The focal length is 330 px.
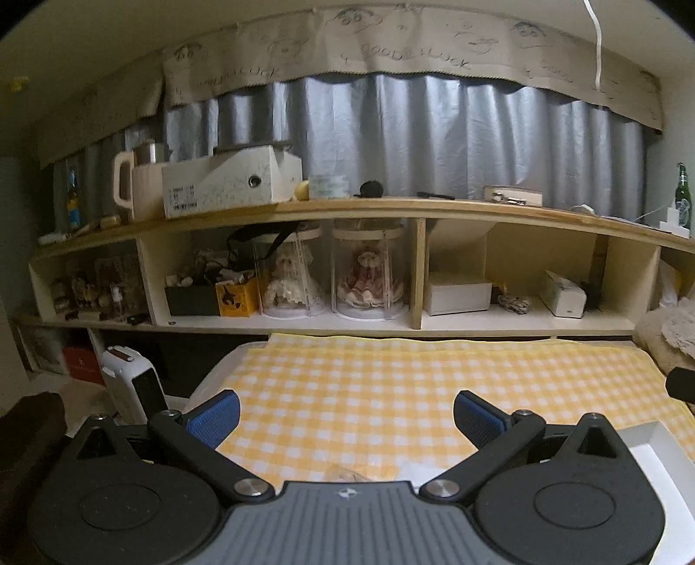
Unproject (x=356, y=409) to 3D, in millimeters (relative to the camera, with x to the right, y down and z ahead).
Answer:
(16, 154, 531)

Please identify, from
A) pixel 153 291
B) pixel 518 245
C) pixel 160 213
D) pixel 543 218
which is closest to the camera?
pixel 543 218

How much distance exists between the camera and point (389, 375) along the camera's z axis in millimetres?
614

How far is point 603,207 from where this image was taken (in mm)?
792

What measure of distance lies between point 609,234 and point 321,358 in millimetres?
747

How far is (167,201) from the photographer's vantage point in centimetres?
60.7

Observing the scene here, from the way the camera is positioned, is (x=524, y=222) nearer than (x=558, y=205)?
Yes

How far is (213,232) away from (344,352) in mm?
572

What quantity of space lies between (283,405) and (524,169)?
939mm

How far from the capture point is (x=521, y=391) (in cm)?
54.7

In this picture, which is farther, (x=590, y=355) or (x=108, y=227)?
(x=108, y=227)

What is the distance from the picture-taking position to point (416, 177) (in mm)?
882

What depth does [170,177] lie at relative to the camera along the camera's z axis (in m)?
0.585

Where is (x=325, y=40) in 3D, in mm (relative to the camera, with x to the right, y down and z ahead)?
(-64, -821, 700)

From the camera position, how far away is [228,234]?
0.902 metres

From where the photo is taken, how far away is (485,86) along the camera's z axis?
73.3 cm

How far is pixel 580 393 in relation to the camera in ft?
1.686

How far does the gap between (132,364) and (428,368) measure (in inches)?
27.49

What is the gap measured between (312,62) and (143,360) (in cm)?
95.6

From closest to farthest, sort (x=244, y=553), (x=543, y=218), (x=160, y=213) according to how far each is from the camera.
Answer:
(x=244, y=553), (x=543, y=218), (x=160, y=213)

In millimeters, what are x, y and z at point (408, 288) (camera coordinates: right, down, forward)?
(154, -72, 803)

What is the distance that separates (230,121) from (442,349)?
0.936 m

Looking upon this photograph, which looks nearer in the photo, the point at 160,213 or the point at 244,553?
the point at 244,553
